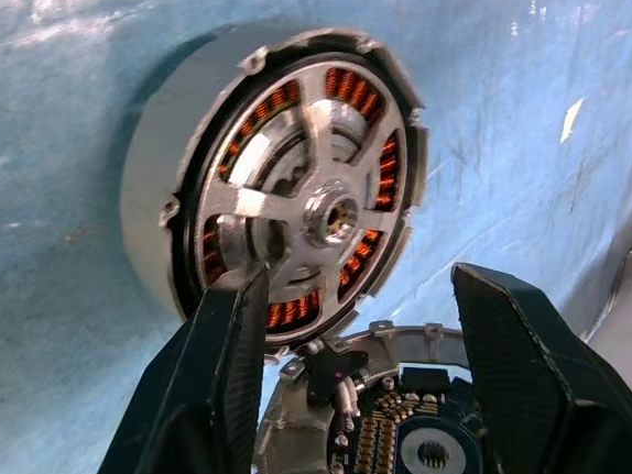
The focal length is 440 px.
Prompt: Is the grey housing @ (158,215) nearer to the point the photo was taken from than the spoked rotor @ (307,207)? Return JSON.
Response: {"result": true}

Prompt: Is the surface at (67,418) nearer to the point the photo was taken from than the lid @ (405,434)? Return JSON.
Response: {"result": false}

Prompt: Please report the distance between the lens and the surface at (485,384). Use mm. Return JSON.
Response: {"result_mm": 87}

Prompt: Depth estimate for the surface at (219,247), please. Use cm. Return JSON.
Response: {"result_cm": 10.3}

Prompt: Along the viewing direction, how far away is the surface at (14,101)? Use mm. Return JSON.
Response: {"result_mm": 88}

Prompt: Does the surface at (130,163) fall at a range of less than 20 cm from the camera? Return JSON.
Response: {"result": true}

